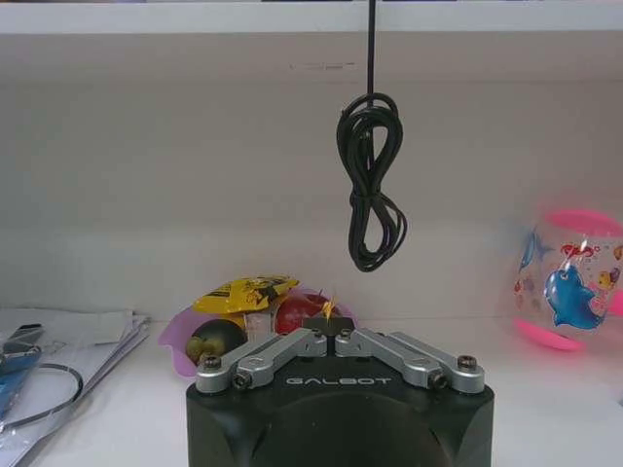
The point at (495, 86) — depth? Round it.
0.48 m
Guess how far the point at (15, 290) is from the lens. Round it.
0.55 m
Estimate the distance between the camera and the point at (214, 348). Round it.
0.39 m
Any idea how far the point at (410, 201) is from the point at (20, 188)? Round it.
0.52 m
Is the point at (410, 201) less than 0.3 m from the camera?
no
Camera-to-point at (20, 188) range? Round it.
0.51 m
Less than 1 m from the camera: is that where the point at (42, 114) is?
yes
